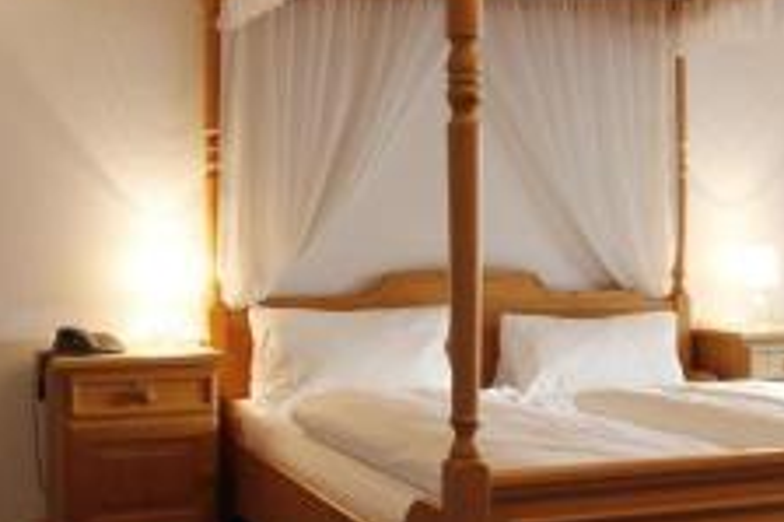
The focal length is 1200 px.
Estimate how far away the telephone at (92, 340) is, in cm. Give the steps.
Opposite edges: (52, 340), (124, 346)
True span parallel to the image plane ≈ 24.8 cm
Span in pixels = √((124 − 52)² + (346 − 340)²) = 72 px
Depth = focal length × true span ÷ span in pixels = 1200 × 24.8 ÷ 72 = 413.3 cm
